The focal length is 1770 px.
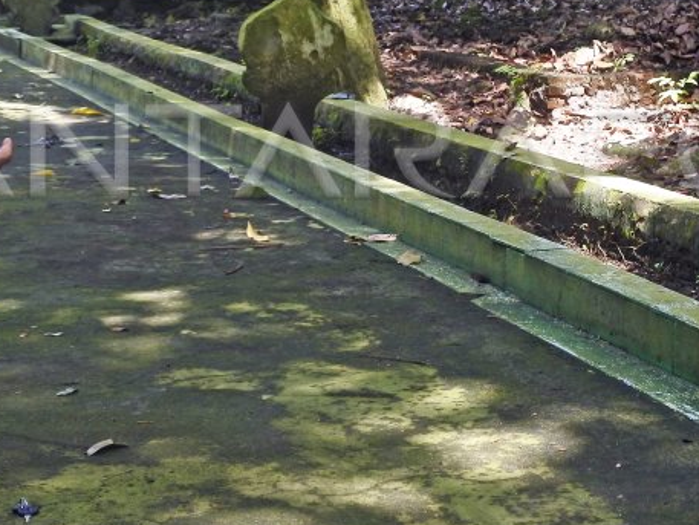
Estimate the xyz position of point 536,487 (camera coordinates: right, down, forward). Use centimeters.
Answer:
(46, 55, 435)

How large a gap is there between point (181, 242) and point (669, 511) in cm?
356

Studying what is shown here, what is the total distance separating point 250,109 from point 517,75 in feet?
5.56

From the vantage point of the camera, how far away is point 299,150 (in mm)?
8709

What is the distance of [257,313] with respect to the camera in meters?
6.14

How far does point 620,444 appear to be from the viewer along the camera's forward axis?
466 centimetres

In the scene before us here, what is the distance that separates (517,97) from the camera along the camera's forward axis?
31.9ft

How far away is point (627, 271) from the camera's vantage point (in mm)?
6081

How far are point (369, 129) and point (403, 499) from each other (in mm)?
4968

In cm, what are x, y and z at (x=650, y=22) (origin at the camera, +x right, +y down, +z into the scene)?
(203, -162, 1181)

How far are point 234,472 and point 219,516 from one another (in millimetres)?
331

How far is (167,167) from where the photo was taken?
9.41m

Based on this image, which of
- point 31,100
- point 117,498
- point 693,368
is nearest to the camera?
point 117,498

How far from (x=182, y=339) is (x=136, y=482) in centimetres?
144

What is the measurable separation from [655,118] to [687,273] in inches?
114

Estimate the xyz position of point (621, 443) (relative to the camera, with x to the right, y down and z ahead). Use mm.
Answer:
(717, 475, 4668)

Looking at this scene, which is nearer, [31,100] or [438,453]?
[438,453]

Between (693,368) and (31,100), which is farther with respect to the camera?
(31,100)

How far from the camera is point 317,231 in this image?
7548 mm

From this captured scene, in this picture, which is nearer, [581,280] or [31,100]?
[581,280]

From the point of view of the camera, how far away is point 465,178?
8014 millimetres

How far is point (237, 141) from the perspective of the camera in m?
9.63

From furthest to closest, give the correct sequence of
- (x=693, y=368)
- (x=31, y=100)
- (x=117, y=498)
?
(x=31, y=100) > (x=693, y=368) > (x=117, y=498)
